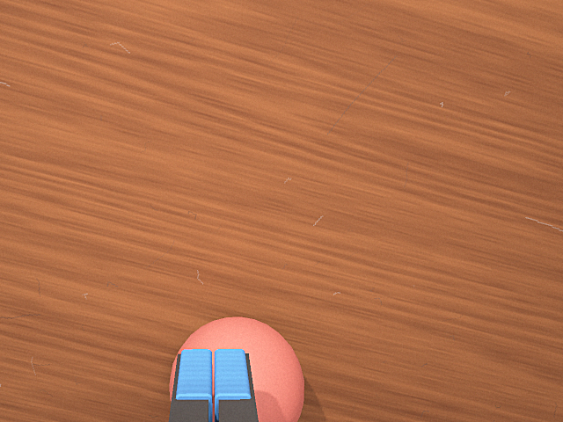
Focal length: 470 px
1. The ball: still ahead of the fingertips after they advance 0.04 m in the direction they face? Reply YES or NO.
NO
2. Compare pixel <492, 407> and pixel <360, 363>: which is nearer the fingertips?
Pixel <360, 363> is the closer one.
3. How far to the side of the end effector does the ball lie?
Something like 0.020 m right.
